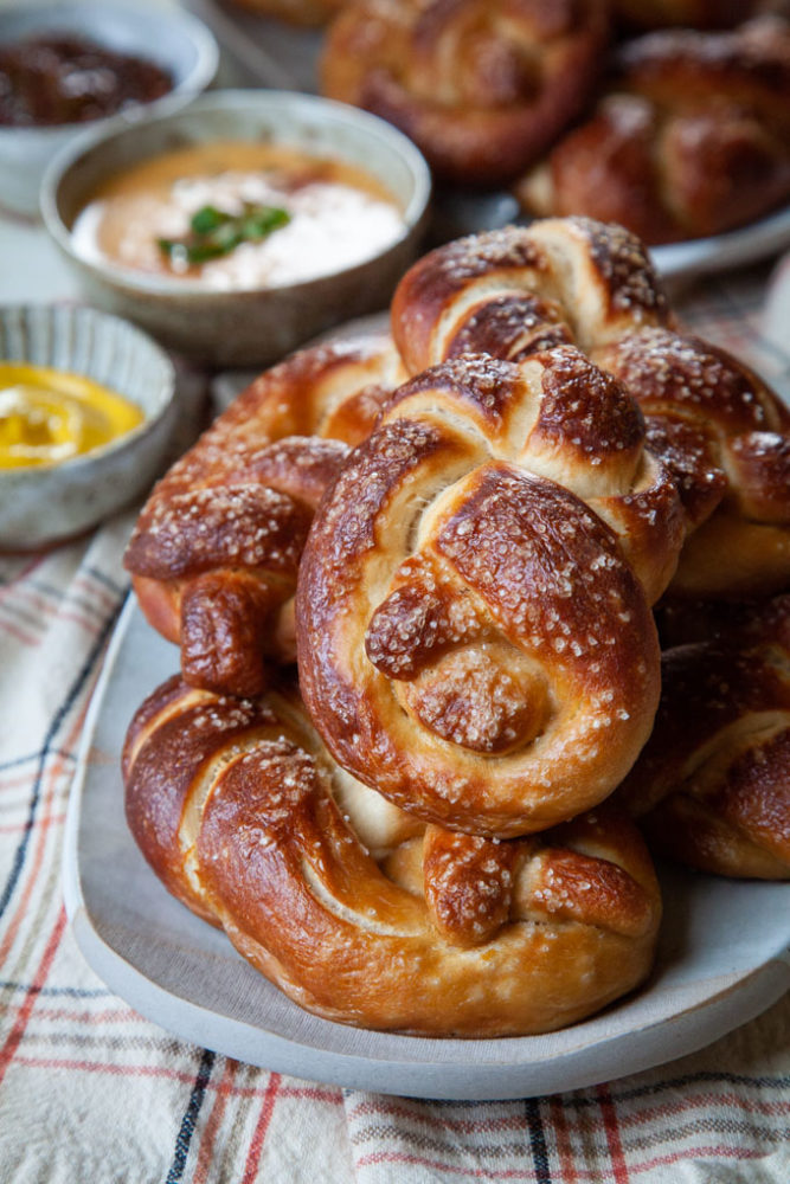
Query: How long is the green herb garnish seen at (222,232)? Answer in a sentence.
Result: The longest visible dimension of the green herb garnish seen at (222,232) is 4.1 cm.
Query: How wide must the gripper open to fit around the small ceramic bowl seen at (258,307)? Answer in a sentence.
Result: To fit around the small ceramic bowl seen at (258,307), the fingers should spread 11.3 cm.
